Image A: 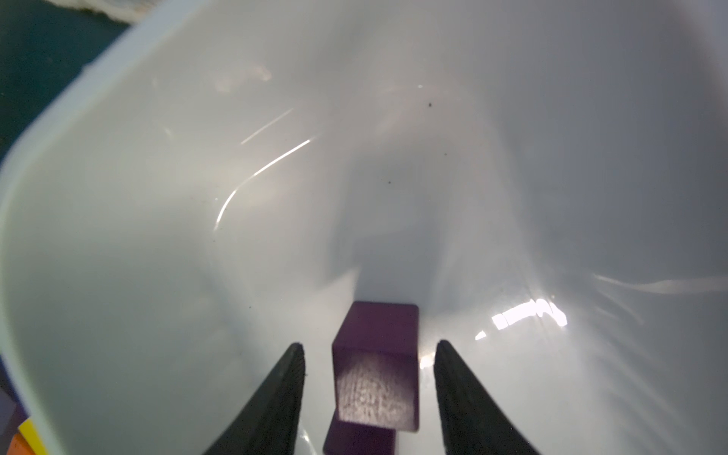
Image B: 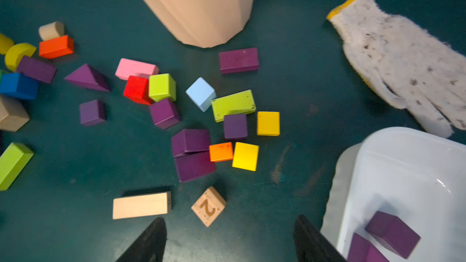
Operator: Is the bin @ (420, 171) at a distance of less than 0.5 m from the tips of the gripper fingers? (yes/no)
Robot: Yes.
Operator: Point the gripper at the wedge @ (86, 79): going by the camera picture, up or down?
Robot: Up.
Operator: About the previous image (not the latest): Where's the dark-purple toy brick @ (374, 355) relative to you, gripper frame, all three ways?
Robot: Right by 0.003 m, up by 0.016 m and back by 0.010 m.
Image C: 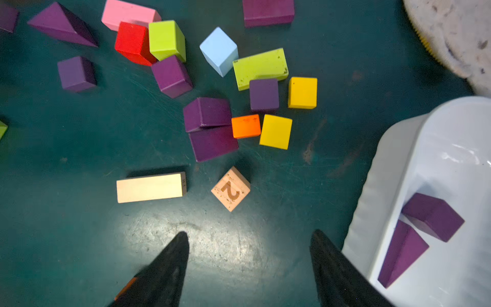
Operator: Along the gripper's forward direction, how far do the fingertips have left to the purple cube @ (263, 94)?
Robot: 0.122 m.
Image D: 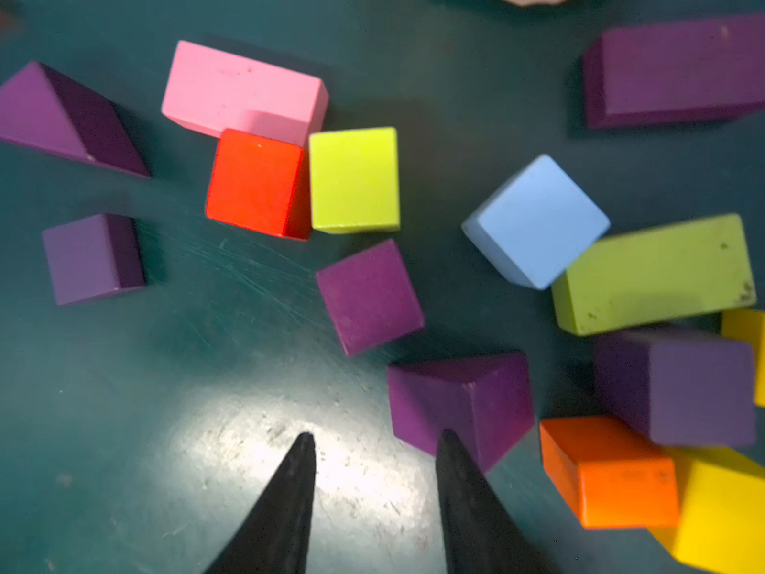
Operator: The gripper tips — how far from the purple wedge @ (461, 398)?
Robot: 0.034 m.
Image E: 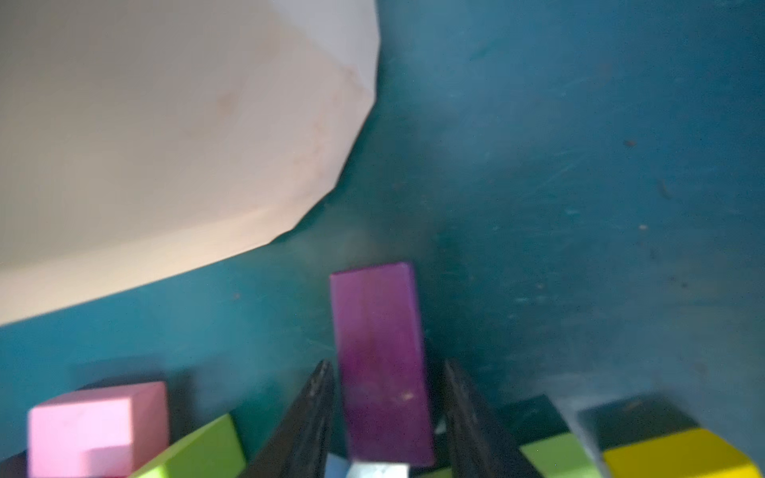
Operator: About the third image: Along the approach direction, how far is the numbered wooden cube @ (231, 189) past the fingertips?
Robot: 0.078 m.
